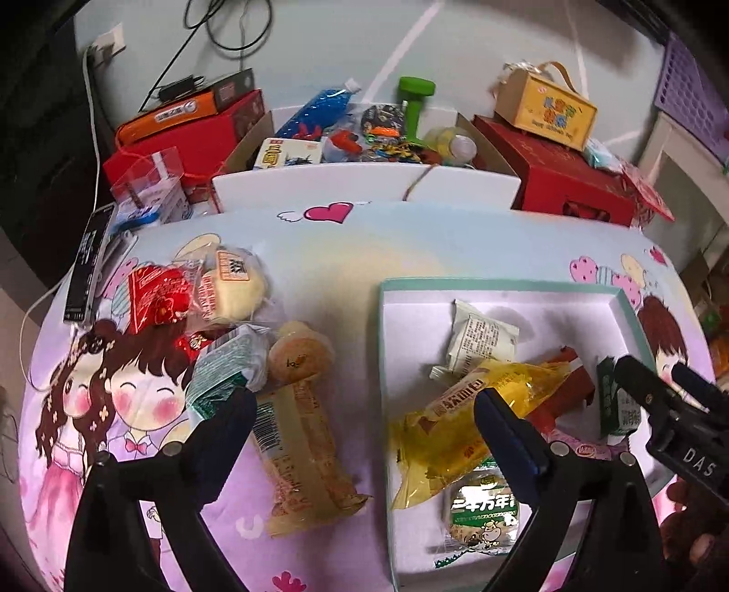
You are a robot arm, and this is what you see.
Find a round green-labelled cake. Give the pixel, then the depth in inches. Write "can't see it" for anything that's not in the picture.
Answer:
[484, 513], 4.9 in
What's the z-distance of the surface at [554, 186] from the camera?
Answer:
Approximately 13.2 in
What depth would a depth sensor at the camera report for the surface at [335, 489]?
Answer:
Approximately 5.0 in
Where in the image do you see a pale bun, and how far from the camera (in inches)? Write "can't see it" for anything that's not in the picture.
Answer:
[238, 286], 7.5 in
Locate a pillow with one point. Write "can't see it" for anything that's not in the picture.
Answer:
can't see it
Work out how far the green-white pack at [227, 368] is from the surface at [518, 326]. Write "can't see it" for anything that's not in the picture.
Answer:
Approximately 9.0 in
